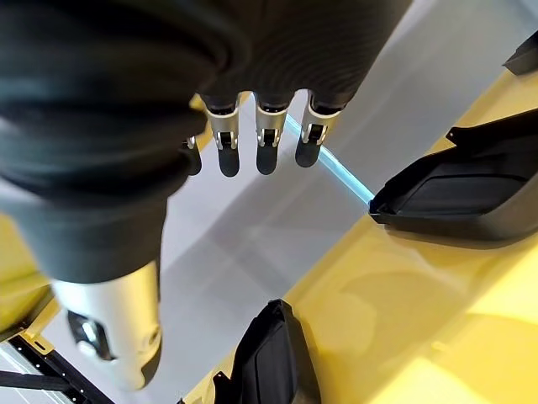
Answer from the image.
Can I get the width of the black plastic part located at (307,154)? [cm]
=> 1.4 cm
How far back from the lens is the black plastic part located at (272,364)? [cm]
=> 29.0 cm
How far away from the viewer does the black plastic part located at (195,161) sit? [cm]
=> 17.4 cm
